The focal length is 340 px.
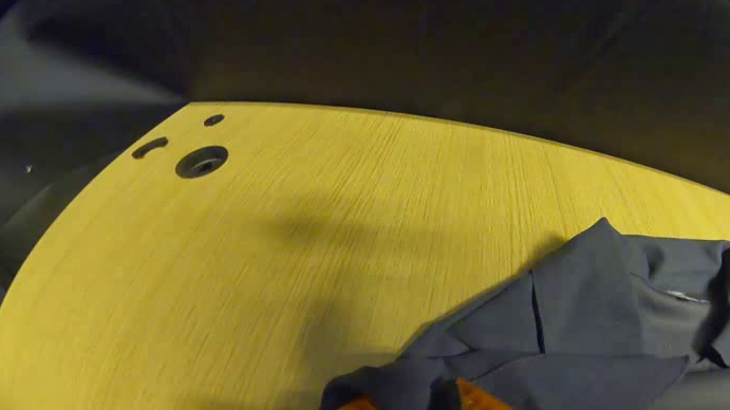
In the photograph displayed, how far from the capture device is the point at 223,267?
0.210 m

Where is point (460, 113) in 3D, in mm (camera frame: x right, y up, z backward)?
(93, 108, -325)

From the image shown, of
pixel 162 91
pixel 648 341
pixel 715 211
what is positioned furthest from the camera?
pixel 162 91

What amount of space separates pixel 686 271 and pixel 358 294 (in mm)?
262

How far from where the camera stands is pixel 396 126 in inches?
13.22

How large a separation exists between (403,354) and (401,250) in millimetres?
81

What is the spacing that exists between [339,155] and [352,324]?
0.177 metres

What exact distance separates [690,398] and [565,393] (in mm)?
105

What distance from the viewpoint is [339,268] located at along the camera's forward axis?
20.6cm

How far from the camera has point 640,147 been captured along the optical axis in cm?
27.0

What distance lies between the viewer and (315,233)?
231 mm

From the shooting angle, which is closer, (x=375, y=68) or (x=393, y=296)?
(x=393, y=296)

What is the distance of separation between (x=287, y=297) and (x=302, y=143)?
0.181 meters

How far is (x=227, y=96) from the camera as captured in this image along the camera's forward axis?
383 mm

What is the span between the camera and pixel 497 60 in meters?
0.250

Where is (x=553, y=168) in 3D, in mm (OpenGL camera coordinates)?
(176, 44, -285)

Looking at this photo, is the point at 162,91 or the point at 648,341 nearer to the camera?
the point at 648,341

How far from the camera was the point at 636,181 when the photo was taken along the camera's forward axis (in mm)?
275

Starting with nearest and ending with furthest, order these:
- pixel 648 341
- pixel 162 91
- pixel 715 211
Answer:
1. pixel 648 341
2. pixel 715 211
3. pixel 162 91

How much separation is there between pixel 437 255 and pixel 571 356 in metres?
0.110

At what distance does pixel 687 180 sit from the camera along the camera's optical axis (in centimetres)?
27.2

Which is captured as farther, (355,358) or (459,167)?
(459,167)

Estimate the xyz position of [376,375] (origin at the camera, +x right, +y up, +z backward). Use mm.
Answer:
(2, -76, -118)
